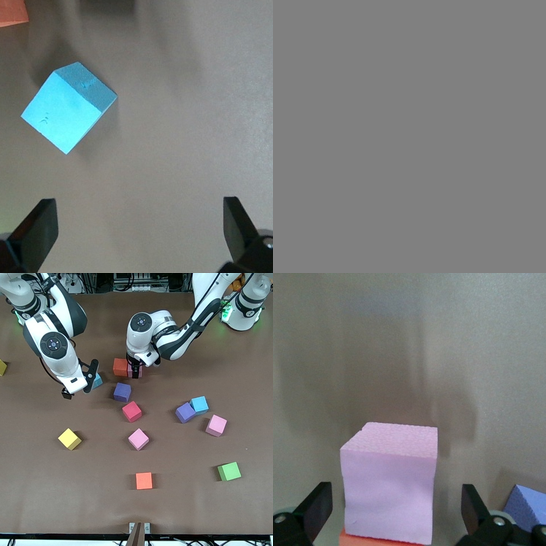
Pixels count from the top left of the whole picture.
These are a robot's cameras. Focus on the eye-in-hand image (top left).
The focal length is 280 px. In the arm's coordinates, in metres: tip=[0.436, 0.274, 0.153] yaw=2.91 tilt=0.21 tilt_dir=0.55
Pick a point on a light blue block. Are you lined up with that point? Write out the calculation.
Light blue block: at (69, 107)
Spot straight below the gripper: (168, 116)
Gap right in the image ≈ -0.086 m
Gap up in the image ≈ 0.026 m
Image right, in the arm's axes = (cos(yaw), sin(yaw)) = (cos(2.91), sin(2.91)) = (-0.973, 0.230)
Image up, in the arm's axes = (-sin(yaw), cos(yaw)) = (-0.230, -0.973)
Move = gap right · image right + gap up · image up = -0.086 · (-0.973, 0.230) + 0.026 · (-0.230, -0.973) = (0.078, -0.045) m
Goal = tip + move = (0.436, 0.274) + (0.078, -0.045) = (0.514, 0.229) m
Distance to move = √(0.078² + (-0.045)²) = 0.090 m
Lined up (within 0.02 m)? 0.090 ≥ 0.02, so no
